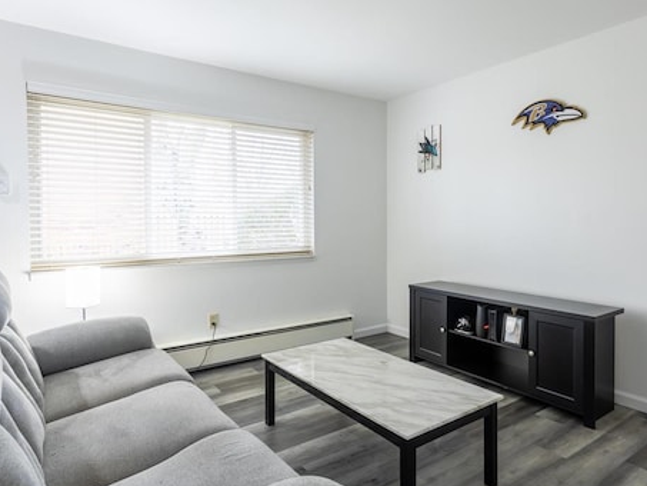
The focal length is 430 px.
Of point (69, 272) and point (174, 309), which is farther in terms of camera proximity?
point (174, 309)

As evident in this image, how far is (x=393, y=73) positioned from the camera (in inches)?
143

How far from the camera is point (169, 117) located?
11.1 feet

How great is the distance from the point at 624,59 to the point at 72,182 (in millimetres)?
3791

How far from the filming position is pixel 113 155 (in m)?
3.20

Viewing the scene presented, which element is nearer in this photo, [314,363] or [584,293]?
[314,363]

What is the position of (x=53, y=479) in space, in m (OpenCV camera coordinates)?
(-0.83, 0.73, 1.40)

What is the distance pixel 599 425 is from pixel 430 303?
1.44 metres

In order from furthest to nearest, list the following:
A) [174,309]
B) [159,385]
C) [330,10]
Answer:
[174,309]
[330,10]
[159,385]

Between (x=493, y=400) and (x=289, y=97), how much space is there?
10.0 ft

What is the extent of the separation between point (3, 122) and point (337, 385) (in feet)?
8.75

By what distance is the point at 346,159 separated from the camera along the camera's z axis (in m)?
4.26

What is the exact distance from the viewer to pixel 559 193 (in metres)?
3.03

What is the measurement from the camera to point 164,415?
176cm

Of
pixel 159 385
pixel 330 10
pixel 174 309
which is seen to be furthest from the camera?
pixel 174 309

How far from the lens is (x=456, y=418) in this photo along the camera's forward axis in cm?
177

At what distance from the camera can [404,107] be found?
4311mm

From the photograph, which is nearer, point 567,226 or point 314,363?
point 314,363

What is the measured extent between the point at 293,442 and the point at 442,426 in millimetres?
998

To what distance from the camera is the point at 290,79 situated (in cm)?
381

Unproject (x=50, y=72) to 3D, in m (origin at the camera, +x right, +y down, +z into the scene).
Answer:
(-1.81, -1.14, 2.96)

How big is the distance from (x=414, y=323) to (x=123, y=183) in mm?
2574

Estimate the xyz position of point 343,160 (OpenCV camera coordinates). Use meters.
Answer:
(0.21, -0.82, 4.24)
